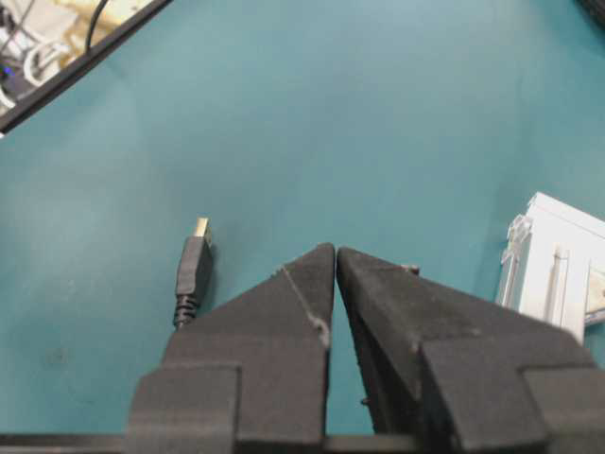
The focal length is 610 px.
Prompt: What is the depth value of point (325, 25) in inches?
Response: 12.4

Prompt: What depth would a depth sensor at the camera report for point (349, 81) in inches?
Response: 11.7

Prompt: Need depth of point (508, 78) from the camera. Use inches.
Response: 12.5

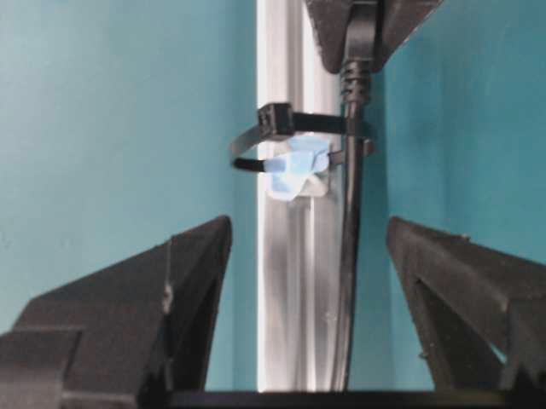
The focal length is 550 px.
Prompt: What is the depth value of point (161, 106) in inches?
Response: 9.3

Prompt: What depth would a depth sensor at the camera report for point (218, 375) in inches?
Response: 8.5

Prompt: Need depth of point (321, 364) from the camera. Use inches.
Response: 7.5

